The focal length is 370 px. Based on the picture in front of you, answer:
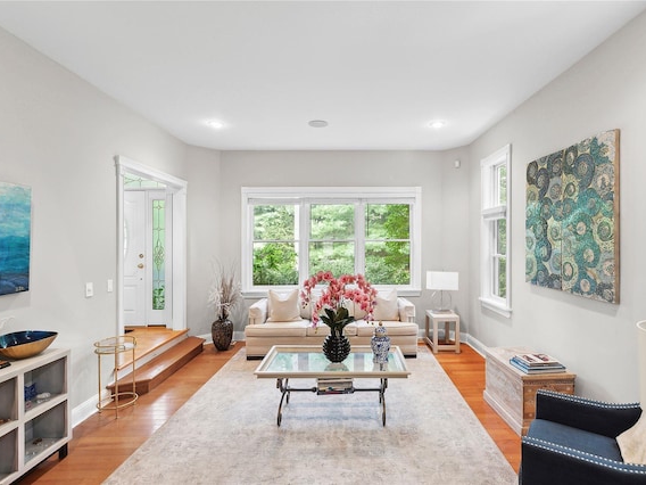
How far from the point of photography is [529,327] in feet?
11.8

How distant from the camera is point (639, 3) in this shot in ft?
6.92

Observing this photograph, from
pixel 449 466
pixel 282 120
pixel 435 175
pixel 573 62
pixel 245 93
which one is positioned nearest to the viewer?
pixel 449 466

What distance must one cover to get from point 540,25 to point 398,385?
3.24 metres

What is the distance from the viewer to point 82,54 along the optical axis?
9.14 feet

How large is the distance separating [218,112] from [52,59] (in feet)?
4.77

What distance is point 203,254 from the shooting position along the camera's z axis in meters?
5.49

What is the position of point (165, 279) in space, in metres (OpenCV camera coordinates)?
(-2.30, 0.54, 5.49)

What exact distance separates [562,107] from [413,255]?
3.05 m

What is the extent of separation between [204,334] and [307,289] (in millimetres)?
2925

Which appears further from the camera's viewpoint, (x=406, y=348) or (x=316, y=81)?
(x=406, y=348)

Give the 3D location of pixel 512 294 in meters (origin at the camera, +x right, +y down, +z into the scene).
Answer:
(2.06, 0.56, 3.96)

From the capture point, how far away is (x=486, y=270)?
4812 mm

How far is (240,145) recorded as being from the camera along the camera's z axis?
536cm

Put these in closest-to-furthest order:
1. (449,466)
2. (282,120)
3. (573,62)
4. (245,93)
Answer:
(449,466)
(573,62)
(245,93)
(282,120)

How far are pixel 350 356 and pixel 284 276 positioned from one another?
103 inches

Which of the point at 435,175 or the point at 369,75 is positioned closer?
the point at 369,75

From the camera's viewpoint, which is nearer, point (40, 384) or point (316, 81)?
point (40, 384)

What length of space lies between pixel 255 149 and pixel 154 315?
2.93 m

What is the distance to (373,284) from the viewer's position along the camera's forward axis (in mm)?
5749

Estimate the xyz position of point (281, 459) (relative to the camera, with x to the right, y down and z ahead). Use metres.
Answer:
(-0.28, 1.46, 2.51)

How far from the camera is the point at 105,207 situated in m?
3.52

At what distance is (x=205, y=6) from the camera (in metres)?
2.18
